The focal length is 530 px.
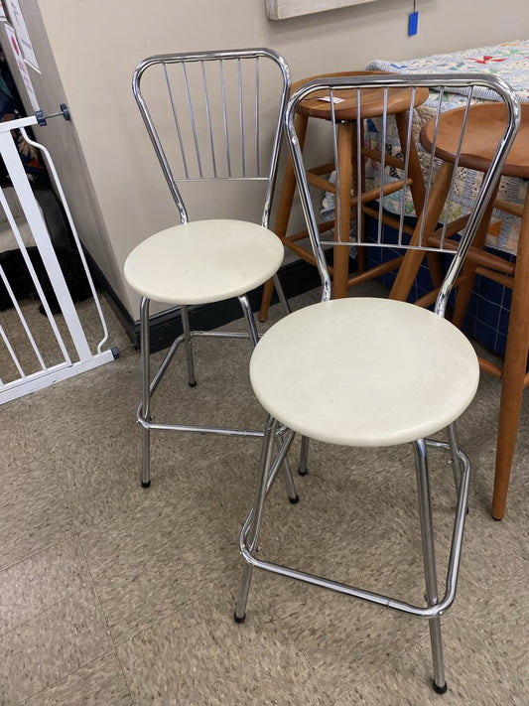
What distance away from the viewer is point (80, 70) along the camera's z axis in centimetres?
151

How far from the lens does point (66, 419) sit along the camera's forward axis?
1780 millimetres

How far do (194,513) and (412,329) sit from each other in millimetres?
825

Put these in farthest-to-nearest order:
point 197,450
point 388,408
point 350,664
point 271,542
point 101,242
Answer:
point 101,242
point 197,450
point 271,542
point 350,664
point 388,408

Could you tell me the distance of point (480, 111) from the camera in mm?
1201

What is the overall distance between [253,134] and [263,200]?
25 centimetres

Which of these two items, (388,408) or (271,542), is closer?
(388,408)

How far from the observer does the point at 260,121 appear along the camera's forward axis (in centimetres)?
181

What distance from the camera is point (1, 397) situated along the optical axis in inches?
73.0

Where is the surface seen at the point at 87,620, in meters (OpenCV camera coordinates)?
(-0.41, 0.63, 1.23)

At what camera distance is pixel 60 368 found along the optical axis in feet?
6.33

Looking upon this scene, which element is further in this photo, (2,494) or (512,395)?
(2,494)

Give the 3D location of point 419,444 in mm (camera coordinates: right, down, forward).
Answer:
(253, 149, 861)

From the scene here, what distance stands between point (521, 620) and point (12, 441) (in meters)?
1.52

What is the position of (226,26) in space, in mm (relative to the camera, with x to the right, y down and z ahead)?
(-116, -1007, 1624)

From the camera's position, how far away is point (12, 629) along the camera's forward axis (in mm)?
1230

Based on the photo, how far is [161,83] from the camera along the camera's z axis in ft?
5.30

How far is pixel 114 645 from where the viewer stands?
1183 mm

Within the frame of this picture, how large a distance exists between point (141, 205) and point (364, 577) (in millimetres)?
1338

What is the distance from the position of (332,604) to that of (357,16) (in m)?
1.82

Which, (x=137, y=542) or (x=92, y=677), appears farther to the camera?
(x=137, y=542)

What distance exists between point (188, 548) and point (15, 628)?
43 centimetres

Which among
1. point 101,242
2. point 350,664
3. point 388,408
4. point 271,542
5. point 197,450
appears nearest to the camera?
point 388,408
